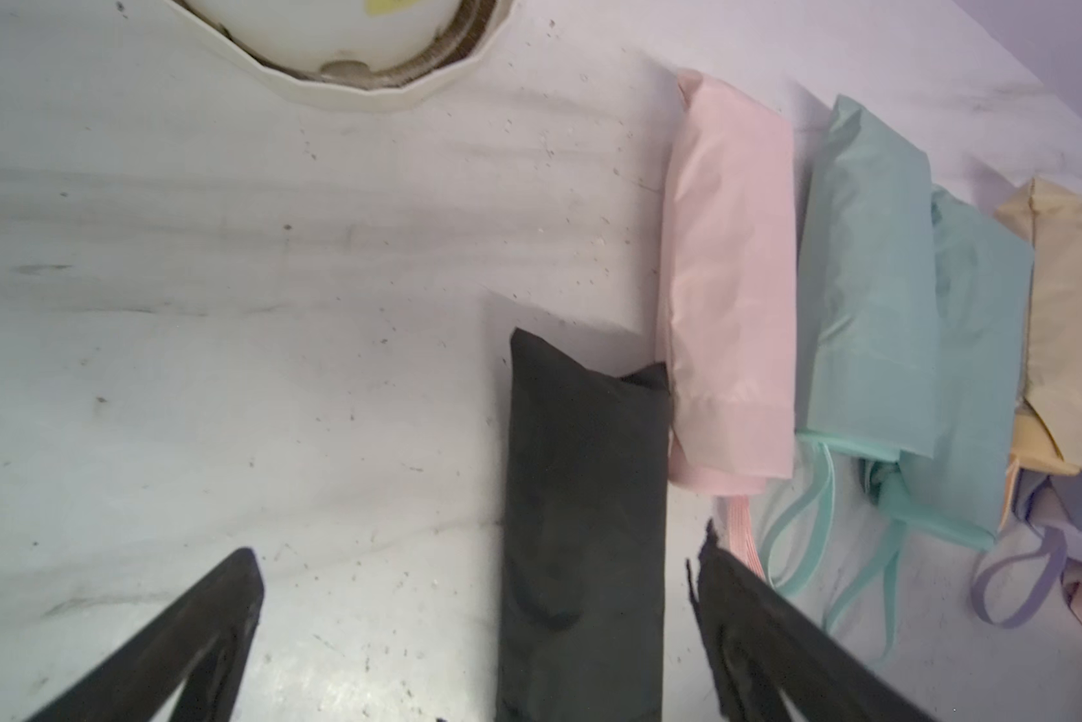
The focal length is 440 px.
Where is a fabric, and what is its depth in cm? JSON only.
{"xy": [588, 423], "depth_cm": 17.3}
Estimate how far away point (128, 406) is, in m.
0.154
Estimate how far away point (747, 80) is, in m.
0.260
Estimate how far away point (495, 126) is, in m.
0.209
